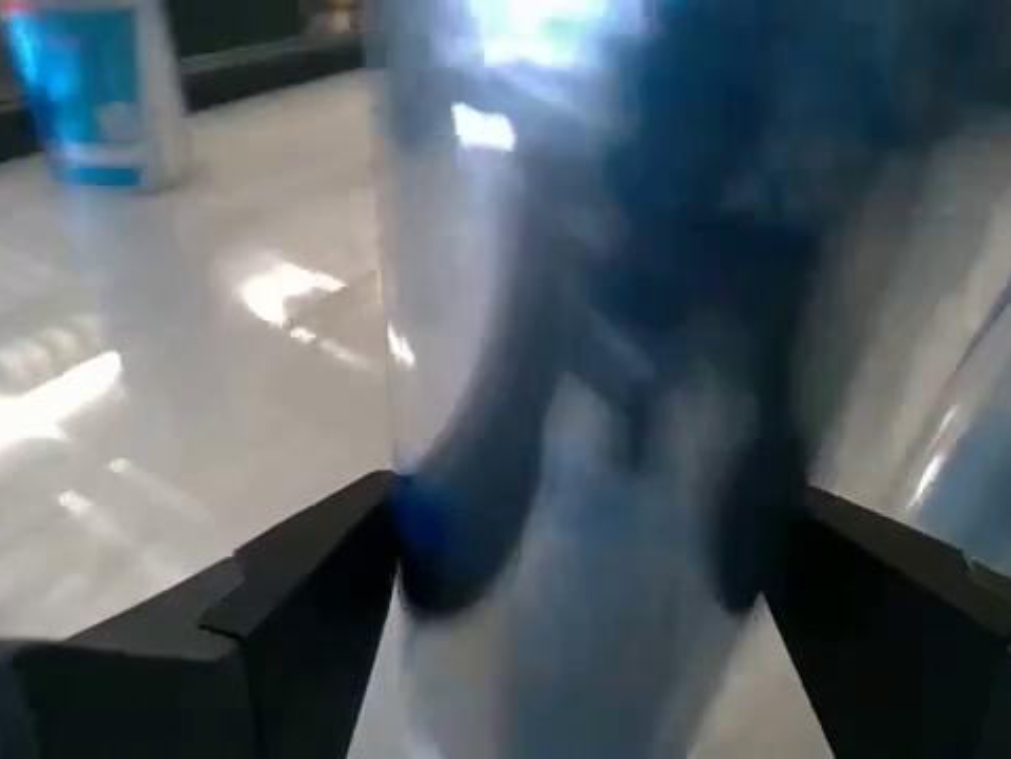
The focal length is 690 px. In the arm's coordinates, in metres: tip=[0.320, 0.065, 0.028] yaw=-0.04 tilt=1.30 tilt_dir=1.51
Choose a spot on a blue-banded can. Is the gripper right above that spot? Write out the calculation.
Blue-banded can: pixel (89, 45)
Going straight down, the gripper lands at: (557, 648)
Error right in the picture ≈ -0.163 m
Error up in the picture ≈ 0.179 m
Picture right, in the arm's axes = (cos(yaw), sin(yaw)) = (cos(-0.04), sin(-0.04)) = (0.999, -0.040)
Picture up, in the arm's axes = (-sin(yaw), cos(yaw)) = (0.040, 0.999)
Move = error right * picture right + error up * picture up = -0.163 * (0.999, -0.040) + 0.179 * (0.040, 0.999) = (-0.156, 0.185) m
Target = tip + move = (0.320, 0.065) + (-0.156, 0.185) = (0.164, 0.250) m
Distance to move = sqrt((-0.156)^2 + 0.185^2) = 0.242 m
Lined up (within 0.02 m)? 0.242 >= 0.02, so no
